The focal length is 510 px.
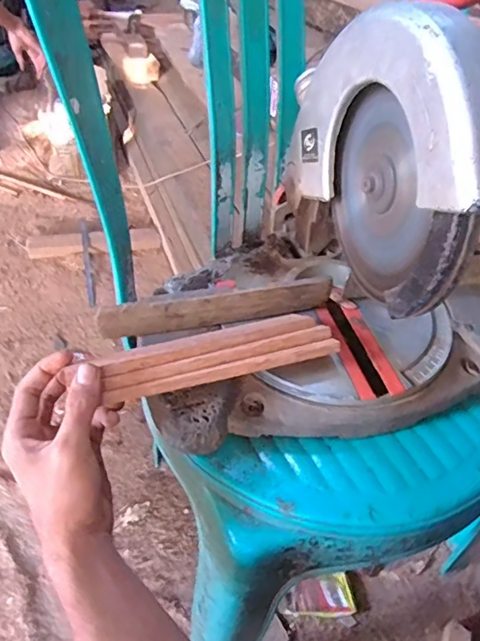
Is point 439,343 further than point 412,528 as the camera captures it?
Yes

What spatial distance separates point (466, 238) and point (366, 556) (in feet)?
0.895

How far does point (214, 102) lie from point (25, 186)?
1.445 meters

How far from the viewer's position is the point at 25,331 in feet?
4.161

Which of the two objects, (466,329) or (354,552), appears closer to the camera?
(354,552)

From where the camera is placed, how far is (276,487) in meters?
0.423

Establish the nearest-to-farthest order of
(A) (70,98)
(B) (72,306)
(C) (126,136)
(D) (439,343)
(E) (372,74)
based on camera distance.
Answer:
1. (E) (372,74)
2. (A) (70,98)
3. (D) (439,343)
4. (B) (72,306)
5. (C) (126,136)

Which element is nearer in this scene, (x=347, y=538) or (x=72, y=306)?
(x=347, y=538)

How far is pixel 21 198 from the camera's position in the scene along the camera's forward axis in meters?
1.702

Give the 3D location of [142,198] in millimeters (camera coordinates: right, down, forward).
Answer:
(-330, -415, 1722)

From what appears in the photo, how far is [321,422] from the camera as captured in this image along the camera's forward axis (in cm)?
44.3

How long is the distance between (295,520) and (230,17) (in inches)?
18.61

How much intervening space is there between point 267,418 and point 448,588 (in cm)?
58.5

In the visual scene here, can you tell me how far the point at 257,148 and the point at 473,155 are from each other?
342 millimetres

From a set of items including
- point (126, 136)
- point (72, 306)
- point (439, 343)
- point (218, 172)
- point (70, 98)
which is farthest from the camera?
point (126, 136)

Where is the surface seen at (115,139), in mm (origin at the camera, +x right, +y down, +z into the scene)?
(-496, -724, 2024)

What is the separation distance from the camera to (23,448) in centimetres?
36.8

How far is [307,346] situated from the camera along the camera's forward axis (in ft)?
1.433

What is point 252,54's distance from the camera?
52.3 centimetres

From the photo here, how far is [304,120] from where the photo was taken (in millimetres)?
476

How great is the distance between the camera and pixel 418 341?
490 mm

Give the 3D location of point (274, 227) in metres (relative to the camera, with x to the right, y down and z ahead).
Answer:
(0.041, -0.109, 0.594)

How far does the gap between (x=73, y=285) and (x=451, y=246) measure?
124.4 centimetres
